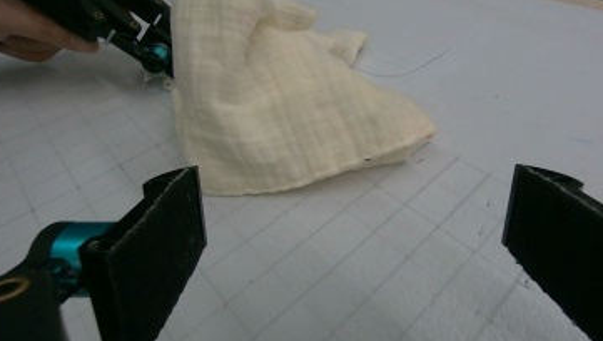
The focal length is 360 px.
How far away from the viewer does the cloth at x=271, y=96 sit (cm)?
About 20.0 cm.
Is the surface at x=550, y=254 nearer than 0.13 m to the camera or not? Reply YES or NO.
YES.
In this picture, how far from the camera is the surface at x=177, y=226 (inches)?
About 3.4 in.
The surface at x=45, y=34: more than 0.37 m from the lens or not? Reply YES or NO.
NO.
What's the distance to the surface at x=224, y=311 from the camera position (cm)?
About 15.0 cm.
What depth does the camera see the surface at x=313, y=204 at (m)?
About 0.186 m.
